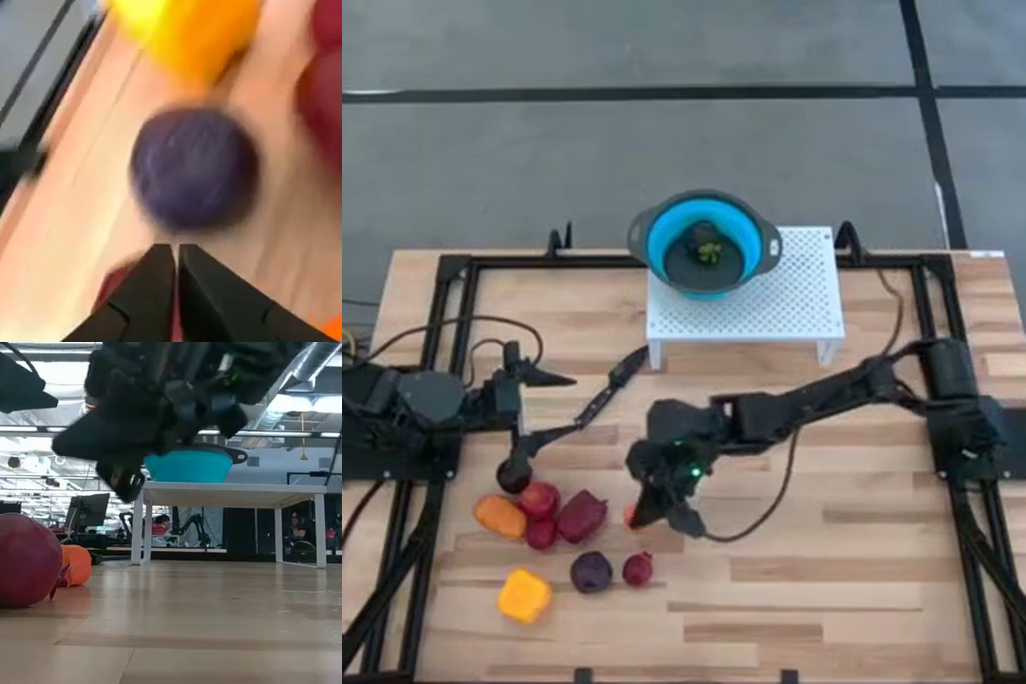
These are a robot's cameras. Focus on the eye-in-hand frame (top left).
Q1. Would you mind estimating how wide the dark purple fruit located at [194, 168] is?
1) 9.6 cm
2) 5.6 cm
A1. 2

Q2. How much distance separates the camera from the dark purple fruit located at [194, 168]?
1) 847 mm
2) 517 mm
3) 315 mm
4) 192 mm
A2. 4

